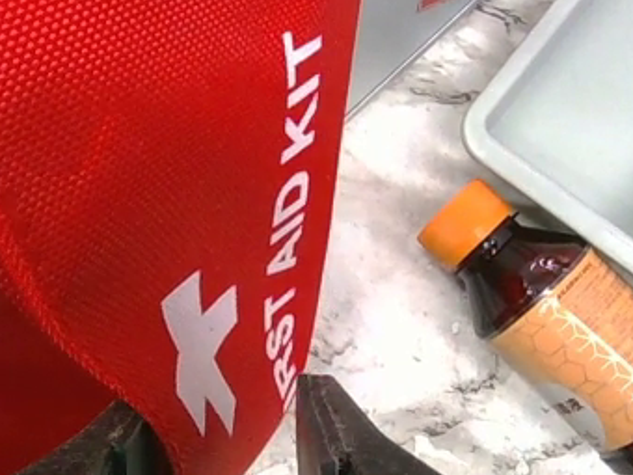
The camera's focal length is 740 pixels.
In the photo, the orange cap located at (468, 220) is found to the right of the gripper.
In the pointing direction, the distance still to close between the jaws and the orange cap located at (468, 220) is 8 cm.
